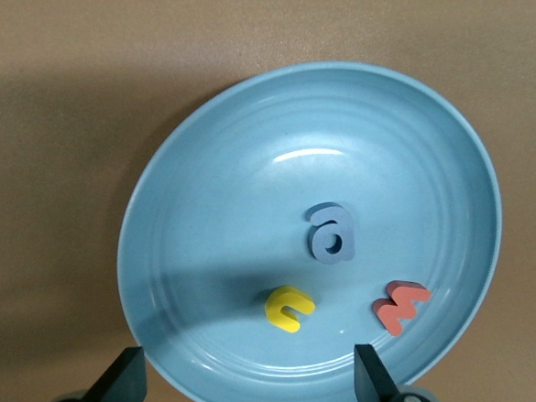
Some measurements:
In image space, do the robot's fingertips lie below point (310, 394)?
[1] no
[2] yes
1
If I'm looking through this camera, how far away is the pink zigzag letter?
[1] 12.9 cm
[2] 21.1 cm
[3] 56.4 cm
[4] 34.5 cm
2
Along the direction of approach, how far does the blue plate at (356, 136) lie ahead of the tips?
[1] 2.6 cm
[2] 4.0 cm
1
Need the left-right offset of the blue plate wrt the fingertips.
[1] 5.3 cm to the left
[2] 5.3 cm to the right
2
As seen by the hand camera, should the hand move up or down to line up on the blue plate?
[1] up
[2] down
1
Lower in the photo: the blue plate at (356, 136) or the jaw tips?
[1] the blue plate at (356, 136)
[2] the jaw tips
2
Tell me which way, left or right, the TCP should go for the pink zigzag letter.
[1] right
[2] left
1
